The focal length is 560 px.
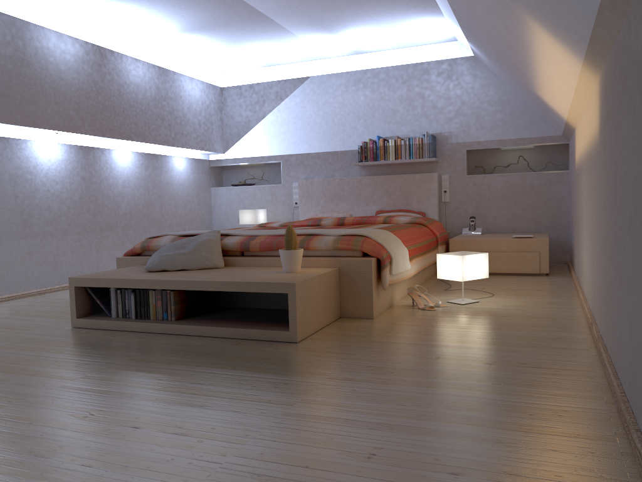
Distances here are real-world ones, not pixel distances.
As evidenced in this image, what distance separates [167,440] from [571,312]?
2.57m

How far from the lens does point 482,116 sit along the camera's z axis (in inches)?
232

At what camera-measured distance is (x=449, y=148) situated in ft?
19.8

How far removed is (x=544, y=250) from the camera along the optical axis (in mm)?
4882

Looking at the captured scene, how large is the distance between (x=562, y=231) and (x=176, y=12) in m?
4.25

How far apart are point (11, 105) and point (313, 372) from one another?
3427 mm

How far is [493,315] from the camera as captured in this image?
3.31 metres

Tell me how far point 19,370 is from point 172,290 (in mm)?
908

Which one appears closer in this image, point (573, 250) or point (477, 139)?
point (573, 250)

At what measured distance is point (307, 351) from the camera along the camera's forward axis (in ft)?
8.62

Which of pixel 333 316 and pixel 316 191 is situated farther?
pixel 316 191

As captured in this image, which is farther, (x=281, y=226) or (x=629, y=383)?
(x=281, y=226)

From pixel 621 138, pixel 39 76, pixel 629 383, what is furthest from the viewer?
pixel 39 76

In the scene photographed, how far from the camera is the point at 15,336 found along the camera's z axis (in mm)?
3155

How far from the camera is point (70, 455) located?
159 centimetres

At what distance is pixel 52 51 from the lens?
15.1 feet

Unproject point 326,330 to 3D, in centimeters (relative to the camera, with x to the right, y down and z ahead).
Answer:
(3, 49, 306)

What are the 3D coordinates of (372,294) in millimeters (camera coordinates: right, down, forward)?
(304, 319, 3305)

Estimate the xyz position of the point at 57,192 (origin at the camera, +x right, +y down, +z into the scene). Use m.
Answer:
(-2.33, -0.42, 4.92)

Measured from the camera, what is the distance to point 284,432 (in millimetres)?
1706

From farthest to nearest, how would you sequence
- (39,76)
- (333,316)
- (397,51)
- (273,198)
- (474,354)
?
1. (273,198)
2. (397,51)
3. (39,76)
4. (333,316)
5. (474,354)

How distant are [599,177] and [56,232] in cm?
431

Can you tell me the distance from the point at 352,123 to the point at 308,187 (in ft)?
2.95
